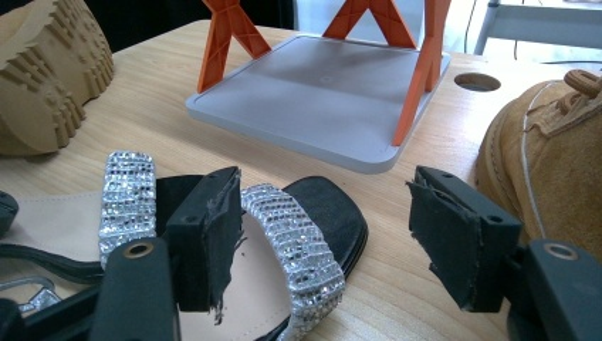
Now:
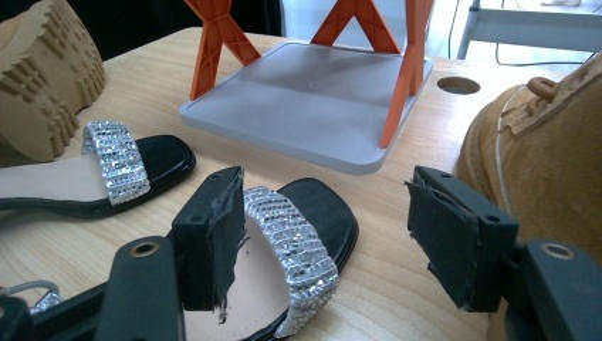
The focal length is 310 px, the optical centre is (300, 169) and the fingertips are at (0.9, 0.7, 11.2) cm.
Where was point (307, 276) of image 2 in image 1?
[311, 282]
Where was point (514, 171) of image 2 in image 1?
[545, 174]
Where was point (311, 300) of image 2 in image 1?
[315, 308]
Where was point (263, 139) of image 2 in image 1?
[270, 135]
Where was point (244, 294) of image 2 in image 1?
[244, 298]
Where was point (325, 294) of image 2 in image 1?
[330, 302]
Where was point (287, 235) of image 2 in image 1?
[291, 236]
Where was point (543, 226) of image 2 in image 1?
[583, 240]
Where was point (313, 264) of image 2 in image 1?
[317, 270]
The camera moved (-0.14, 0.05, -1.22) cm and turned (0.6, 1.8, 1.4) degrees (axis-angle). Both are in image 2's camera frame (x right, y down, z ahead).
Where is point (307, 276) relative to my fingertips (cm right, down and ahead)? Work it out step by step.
In image 1: (311, 282)
Lens distortion: small
With the camera's turn undone = (311, 282) rotated by (-0.6, -1.8, -1.4) degrees = (304, 285)
Parallax in y = 285 − 276 = 9 px, too small to triangulate
Depth by eye ≈ 15.2 cm
Right of the camera = (x − centre x) × depth / focal length = (307 − 300) × 15.2 / 310 = 0.3 cm
Down from the camera = (y − centre y) × depth / focal length = (276 − 169) × 15.2 / 310 = 5.2 cm
Offset = (right, down, depth) − fingertips = (0.3, 5.2, 15.2) − (0.9, 0.7, 11.2) = (-0.6, 4.5, 4.0) cm
Would closing now pinch that exact spot? no
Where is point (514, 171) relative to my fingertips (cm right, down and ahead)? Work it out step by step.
In image 1: (545, 174)
Lens distortion: small
With the camera's turn undone = (545, 174) rotated by (-0.6, -1.8, -1.4) degrees = (530, 171)
Parallax in x = 530 − 514 = 16 px
Pixels from centre = 530 − 300 = 230 px
Depth = (focal length × move right − pixels from centre × move ahead) / parallax = (310 × (-0.14) − 230 × (-1.22)) / 16 = (-43.4 − (-280.6)) / 16 = 237.2 / 16 = 14.8 cm
Right of the camera = (x − centre x) × depth / focal length = (514 − 300) × 14.8 / 310 = 10.2 cm
Down from the camera = (y − centre y) × depth / focal length = (171 − 169) × 14.8 / 310 = 0.1 cm
Offset = (right, down, depth) − fingertips = (10.2, 0.1, 14.8) − (0.9, 0.7, 11.2) = (9.3, -0.6, 3.6) cm
Would closing now pinch that exact spot? no
